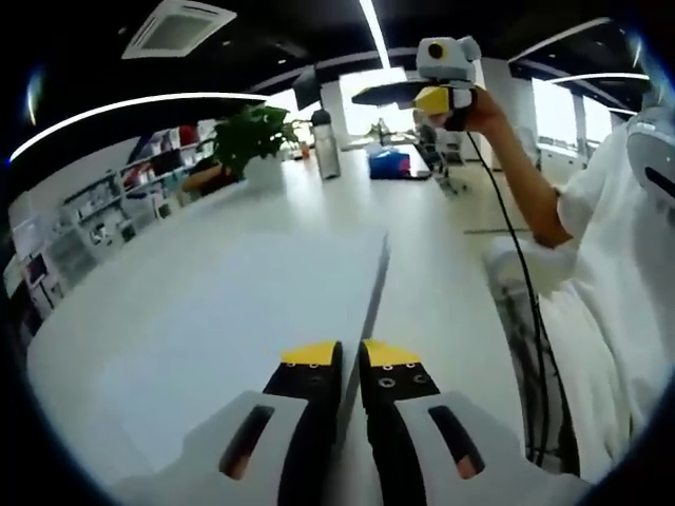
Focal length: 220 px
distance camera the bottle seen at 325,148
Tell me briefly.
66.9 cm, roughly.
distance camera the blue box seen at 388,164
Tell me briefly.
62.7 cm, roughly.
distance camera the potted plant seen at 251,137
Tell me briefly.
60.5 cm, roughly.
distance camera the spot at 438,83
Tell me briefly.
22.5 cm, roughly.
distance camera the white table seen at 443,274
Tell me briefly.
20.1 cm, roughly.
distance camera the spot at 311,310
Tell me briefly.
16.7 cm, roughly.
Is the spot at 387,132 in excess of 700 cm from the lens? Write 1 for yes and 0 for no.
0
How far is the white table seen at 443,274 from the bottle seen at 325,148? Answer in a sentence.
That's roughly 60.6 cm.
